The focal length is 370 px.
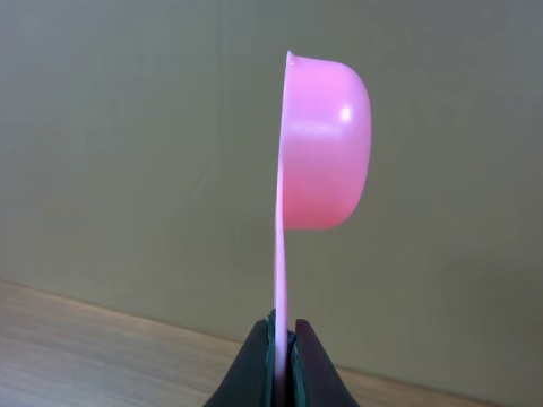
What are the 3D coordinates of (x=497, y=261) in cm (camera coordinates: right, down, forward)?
(23.6, 6.1, 37.4)

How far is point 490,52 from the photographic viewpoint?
30.4 cm

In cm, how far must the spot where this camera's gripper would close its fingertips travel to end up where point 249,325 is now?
47.1

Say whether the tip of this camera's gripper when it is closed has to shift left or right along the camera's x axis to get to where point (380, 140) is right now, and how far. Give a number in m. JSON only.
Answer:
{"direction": "right", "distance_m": 0.107}

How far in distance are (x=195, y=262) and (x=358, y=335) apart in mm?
245

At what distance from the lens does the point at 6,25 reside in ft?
1.56

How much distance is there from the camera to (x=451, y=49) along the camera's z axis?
31.3 cm

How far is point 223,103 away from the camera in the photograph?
412 mm

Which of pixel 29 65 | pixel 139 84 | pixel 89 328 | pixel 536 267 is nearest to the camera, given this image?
pixel 536 267

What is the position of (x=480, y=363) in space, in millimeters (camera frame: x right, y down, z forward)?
(251, 193, 430)

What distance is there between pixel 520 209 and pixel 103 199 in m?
0.53

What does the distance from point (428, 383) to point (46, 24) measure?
0.66m

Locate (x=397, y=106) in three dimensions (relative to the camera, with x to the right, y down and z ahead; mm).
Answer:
(121, -93, 348)

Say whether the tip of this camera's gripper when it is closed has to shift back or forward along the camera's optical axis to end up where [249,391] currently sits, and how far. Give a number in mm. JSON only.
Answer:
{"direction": "back", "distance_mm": 35}

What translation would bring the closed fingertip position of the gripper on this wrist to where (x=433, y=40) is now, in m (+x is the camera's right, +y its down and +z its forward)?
(0.140, -0.178, 0.220)

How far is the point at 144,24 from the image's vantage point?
407 millimetres

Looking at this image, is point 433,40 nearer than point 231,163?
Yes

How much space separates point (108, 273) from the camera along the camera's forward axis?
60.7 centimetres

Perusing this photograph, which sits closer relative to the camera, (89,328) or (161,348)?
(161,348)

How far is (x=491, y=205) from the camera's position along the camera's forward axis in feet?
1.16

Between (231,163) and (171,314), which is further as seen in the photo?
(171,314)

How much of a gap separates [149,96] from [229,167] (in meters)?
0.13

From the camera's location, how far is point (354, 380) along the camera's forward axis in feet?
1.61

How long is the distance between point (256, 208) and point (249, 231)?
3.5 centimetres

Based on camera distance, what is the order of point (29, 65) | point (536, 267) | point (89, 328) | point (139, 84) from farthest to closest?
point (89, 328), point (29, 65), point (139, 84), point (536, 267)

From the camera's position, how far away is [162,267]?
0.56 meters

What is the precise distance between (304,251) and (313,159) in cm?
33.6
